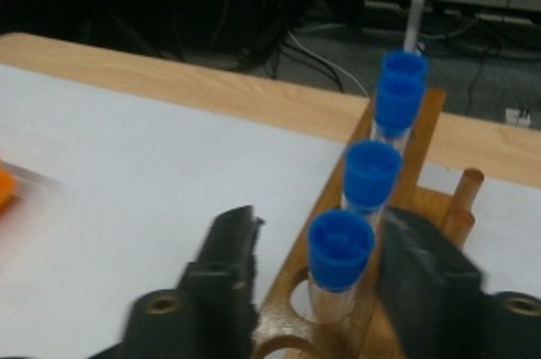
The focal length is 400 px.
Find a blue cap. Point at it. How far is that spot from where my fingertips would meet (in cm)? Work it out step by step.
Where the fingertips would meet: pixel (309, 249), depth ≈ 11.2 cm
Blue cap: pixel (342, 239), depth ≈ 8.6 cm
Ahead = object depth − fingertip depth = 8.6 − 11.2 = -2.6 cm
Right of the fingertips ≈ 0.5 cm
Down from the fingertips ≈ -0.4 cm
Distance = √(ahead² + right² + down²) = √((-2.6)² + 0.5² + (-0.4)²) = 2.7 cm
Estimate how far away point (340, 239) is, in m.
0.086
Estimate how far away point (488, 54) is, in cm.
156.1
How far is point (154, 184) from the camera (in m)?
0.299
